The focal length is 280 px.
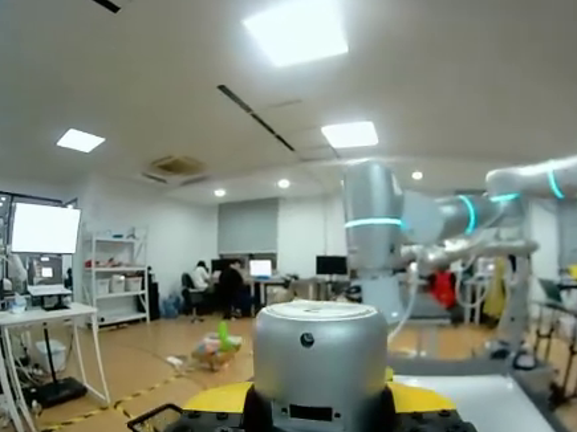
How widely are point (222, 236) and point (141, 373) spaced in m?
3.909

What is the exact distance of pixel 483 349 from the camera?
177.9cm

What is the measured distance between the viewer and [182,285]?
5272mm

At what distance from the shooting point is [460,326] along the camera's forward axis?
3.663 m

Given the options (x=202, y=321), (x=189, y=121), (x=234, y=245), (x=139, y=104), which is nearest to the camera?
(x=139, y=104)

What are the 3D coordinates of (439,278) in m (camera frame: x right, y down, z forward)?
(2.338, 0.924, 3.831)

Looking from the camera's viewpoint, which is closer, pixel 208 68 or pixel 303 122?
pixel 208 68

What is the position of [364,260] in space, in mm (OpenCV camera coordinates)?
(123, 71, 442)

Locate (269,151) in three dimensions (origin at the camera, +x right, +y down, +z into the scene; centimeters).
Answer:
(-27.3, -91.2, 390.8)

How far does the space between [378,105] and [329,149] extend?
1225mm

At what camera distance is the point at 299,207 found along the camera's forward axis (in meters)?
5.449

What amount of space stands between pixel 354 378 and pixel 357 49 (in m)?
2.331

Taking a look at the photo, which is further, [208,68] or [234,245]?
[234,245]

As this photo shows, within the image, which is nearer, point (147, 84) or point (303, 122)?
point (147, 84)

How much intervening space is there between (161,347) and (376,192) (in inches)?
137.41

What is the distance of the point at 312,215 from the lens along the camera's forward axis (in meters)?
5.331

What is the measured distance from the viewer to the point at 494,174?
63.5 centimetres

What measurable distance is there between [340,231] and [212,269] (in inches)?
106.22

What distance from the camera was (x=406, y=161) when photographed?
3836 mm

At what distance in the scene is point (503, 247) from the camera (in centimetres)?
152.3

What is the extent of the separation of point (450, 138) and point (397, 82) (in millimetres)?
1360

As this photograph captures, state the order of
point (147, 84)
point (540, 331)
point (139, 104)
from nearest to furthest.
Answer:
point (540, 331)
point (147, 84)
point (139, 104)

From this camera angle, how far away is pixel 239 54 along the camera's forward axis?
1992 millimetres
